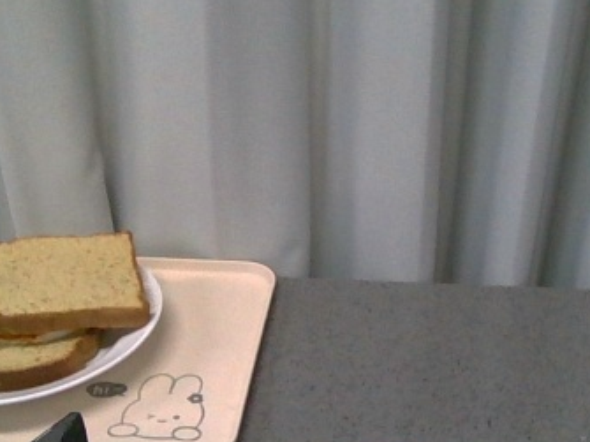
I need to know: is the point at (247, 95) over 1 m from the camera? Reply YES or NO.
NO
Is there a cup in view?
No, there is no cup in view.
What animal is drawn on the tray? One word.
Rabbit
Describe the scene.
A pale peach tray with a cartoon drawing sits on a speckled grey surface, holding a white plate with slices of bread. Light grey curtains hang behind it, and the right side of the surface is empty.
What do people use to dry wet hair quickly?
A hair dryer
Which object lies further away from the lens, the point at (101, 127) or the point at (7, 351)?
The more distant is the point at (101, 127).
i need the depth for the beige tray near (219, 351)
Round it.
I'd estimate 0.58 m.
